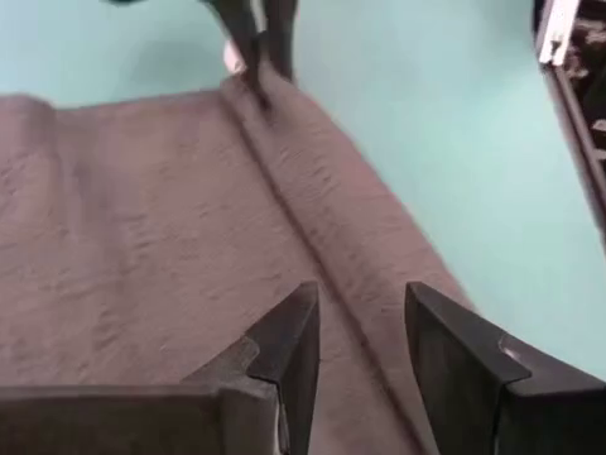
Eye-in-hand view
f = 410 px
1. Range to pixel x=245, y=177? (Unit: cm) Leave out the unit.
23.0
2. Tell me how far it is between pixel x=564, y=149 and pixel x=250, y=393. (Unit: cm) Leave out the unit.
31.0
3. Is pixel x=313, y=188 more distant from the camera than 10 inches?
nope
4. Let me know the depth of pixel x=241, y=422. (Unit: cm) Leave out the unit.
4.2
